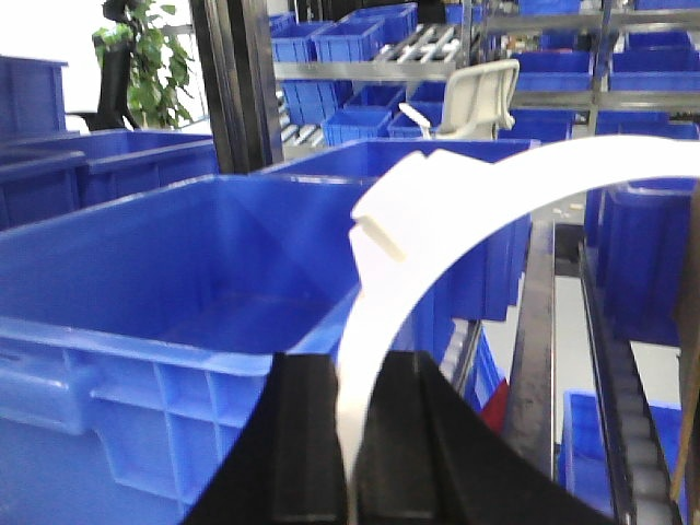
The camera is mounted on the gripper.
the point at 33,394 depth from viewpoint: 0.260 m
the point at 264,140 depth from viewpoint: 0.966 m
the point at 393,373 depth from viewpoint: 0.108 m
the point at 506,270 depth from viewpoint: 0.622 m
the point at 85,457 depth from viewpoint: 0.281 m
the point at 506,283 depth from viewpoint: 0.627 m
